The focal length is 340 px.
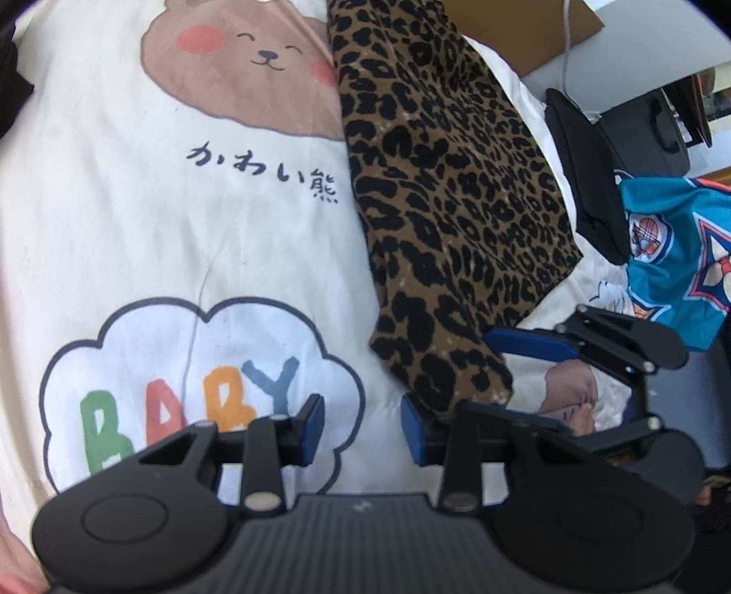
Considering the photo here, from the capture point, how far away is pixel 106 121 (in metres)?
0.13

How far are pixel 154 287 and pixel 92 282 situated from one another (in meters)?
0.03

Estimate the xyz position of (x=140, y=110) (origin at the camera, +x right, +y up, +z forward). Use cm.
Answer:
(-13.1, 13.0, 14.3)

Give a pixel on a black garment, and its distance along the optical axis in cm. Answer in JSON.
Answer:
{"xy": [590, 169], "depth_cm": 40.8}

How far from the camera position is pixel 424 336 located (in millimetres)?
197

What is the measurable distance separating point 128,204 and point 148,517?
0.515ft

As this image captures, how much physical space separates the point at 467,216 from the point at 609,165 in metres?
0.50

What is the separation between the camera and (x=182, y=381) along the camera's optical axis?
0.474ft

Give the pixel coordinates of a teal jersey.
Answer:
[676, 247]

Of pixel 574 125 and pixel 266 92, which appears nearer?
pixel 266 92

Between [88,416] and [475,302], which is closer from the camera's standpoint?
[88,416]

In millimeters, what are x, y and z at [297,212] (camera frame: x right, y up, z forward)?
(-36, 67, 190)

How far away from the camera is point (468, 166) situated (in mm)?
252

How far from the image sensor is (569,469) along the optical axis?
0.06 metres

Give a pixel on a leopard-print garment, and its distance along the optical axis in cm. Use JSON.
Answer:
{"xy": [448, 183], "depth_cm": 24.8}

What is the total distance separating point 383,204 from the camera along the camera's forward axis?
7.91 inches

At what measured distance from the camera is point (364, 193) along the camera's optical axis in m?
0.20

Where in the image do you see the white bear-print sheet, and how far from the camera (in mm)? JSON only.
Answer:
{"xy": [137, 229], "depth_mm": 142}

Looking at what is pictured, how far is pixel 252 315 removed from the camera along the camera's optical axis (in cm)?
17.0

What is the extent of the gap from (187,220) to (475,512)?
17.6 centimetres

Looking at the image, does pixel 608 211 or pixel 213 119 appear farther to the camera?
pixel 608 211
